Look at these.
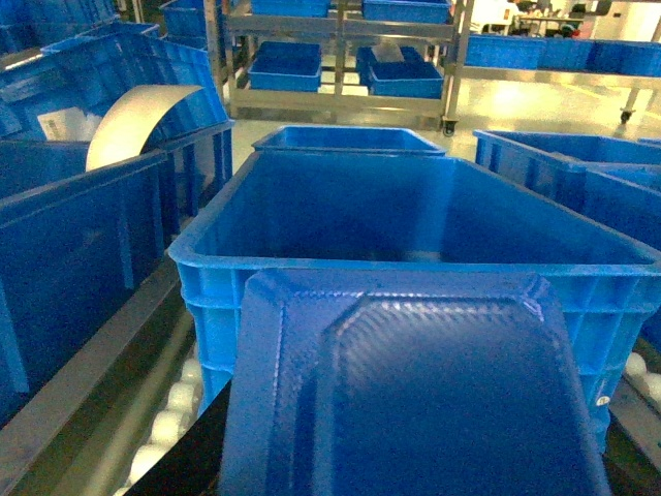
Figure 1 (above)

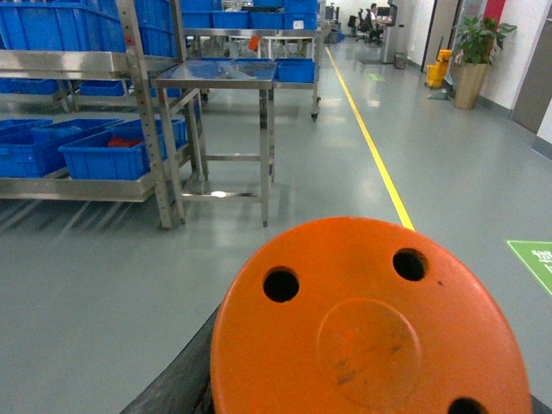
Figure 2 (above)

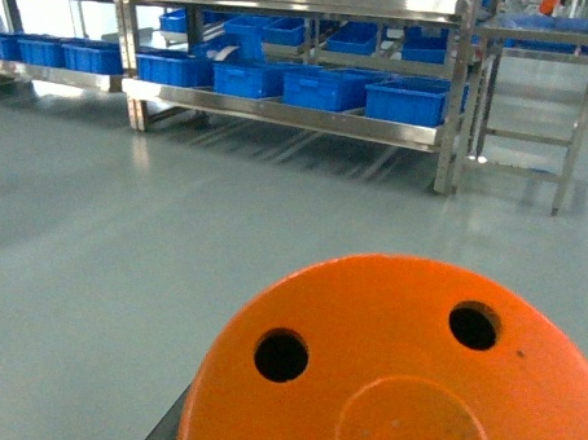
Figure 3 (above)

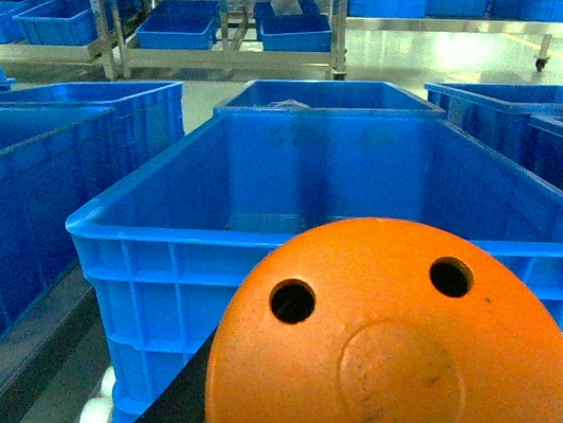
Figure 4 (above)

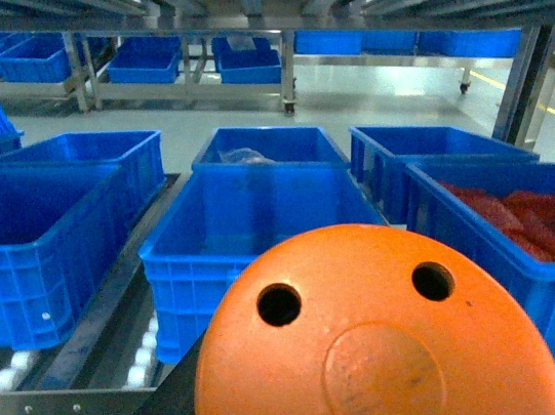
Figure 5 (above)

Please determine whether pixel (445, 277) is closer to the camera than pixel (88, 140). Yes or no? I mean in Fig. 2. Yes
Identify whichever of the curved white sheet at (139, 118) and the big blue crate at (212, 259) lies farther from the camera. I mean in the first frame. The more distant is the curved white sheet.
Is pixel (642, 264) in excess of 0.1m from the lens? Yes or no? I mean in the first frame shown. Yes
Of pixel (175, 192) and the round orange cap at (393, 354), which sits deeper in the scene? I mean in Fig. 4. Pixel (175, 192) is farther.
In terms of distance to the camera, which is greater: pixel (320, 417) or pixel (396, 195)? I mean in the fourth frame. It's pixel (396, 195).
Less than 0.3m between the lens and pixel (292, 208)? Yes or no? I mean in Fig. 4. No
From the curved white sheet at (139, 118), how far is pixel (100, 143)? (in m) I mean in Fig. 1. They're about 0.064m apart.
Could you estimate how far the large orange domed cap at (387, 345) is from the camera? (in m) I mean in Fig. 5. The large orange domed cap at (387, 345) sits about 0.069m away.
